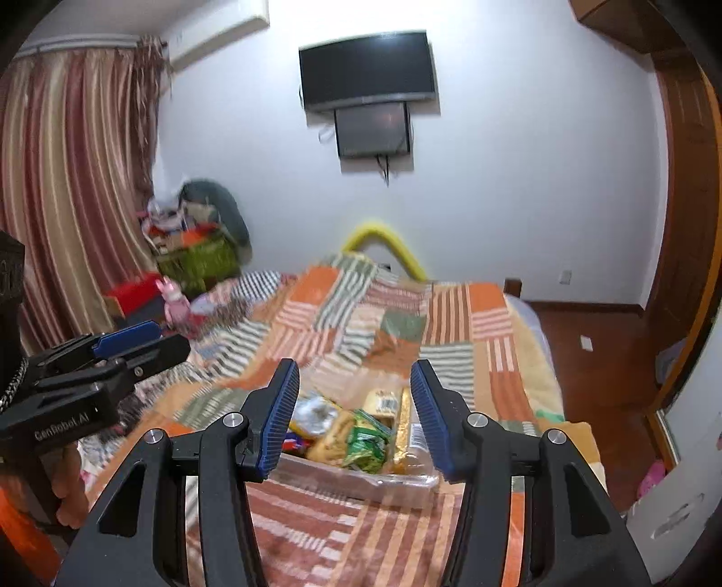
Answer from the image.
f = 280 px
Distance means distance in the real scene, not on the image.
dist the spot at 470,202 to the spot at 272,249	4 feet
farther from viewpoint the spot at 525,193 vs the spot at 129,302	the spot at 525,193
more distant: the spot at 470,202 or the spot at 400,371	the spot at 470,202
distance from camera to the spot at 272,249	6 feet
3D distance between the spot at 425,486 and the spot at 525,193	5 feet
